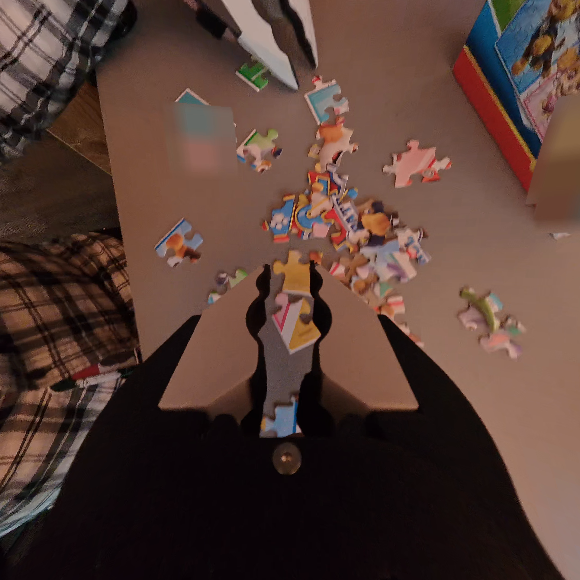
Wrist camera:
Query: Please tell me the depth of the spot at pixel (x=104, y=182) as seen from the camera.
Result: 115.1 cm.
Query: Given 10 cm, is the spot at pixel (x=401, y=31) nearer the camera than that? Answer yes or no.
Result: No.
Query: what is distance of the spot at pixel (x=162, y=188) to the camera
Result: 25.6 cm.
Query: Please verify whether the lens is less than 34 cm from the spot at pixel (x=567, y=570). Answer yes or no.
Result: Yes.
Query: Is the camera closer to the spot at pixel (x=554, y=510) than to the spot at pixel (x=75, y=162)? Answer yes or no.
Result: Yes.
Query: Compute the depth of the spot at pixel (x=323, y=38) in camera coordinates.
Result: 25.3 cm.
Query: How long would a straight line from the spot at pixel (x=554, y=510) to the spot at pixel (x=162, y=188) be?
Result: 42.8 cm.
